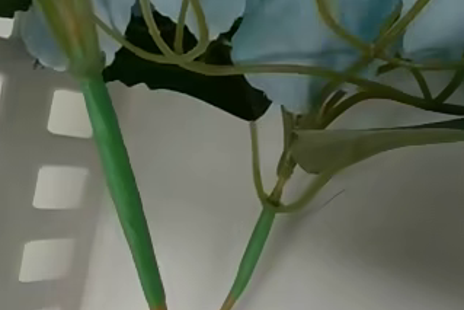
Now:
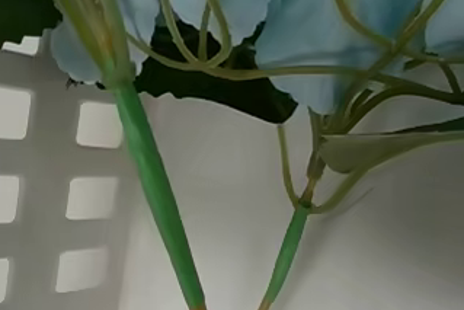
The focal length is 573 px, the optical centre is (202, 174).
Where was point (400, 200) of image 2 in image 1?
[368, 203]
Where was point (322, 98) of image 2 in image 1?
[296, 97]
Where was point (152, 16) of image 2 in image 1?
[127, 5]
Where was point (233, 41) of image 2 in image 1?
[210, 35]
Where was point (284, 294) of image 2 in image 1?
[249, 292]
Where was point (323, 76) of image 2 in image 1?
[299, 75]
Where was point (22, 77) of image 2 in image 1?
out of view
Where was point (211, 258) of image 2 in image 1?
[178, 253]
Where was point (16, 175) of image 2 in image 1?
out of view
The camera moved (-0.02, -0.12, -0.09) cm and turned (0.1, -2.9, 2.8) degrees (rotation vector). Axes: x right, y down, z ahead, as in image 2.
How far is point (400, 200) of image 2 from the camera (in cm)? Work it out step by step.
Match in image 1: (368, 203)
Lens distortion: small
With the camera's turn undone = (368, 203) rotated by (-0.1, 2.9, -2.8) degrees = (401, 195)
Disparity in y = 195 - 200 = -5 px, too small to triangulate
Depth by eye ≈ 16.5 cm
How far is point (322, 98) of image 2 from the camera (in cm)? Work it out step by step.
Match in image 1: (296, 97)
Lens distortion: small
With the camera's turn undone = (296, 97) rotated by (-0.1, 2.9, -2.8) degrees = (322, 92)
Disparity in y = 92 - 98 = -6 px, too small to triangulate
Depth by eye ≈ 13.3 cm
